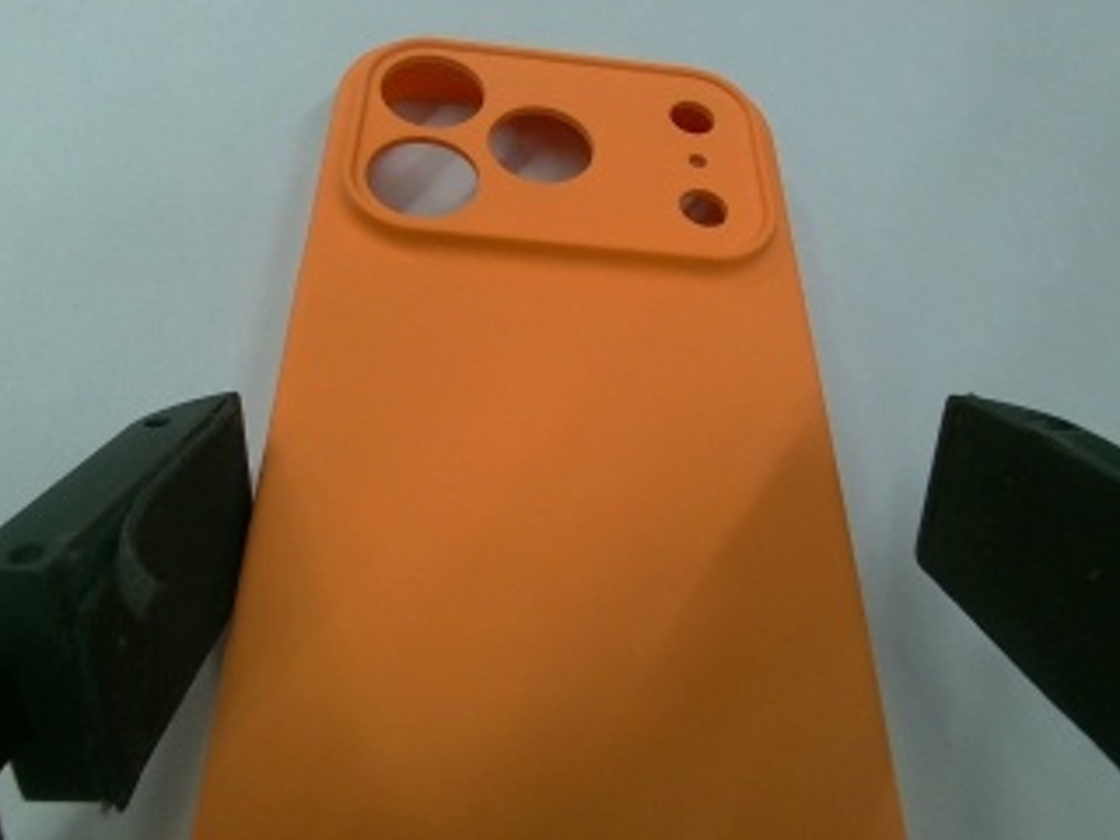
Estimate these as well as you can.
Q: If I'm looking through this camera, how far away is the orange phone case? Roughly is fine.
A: Its depth is about 0.09 m.
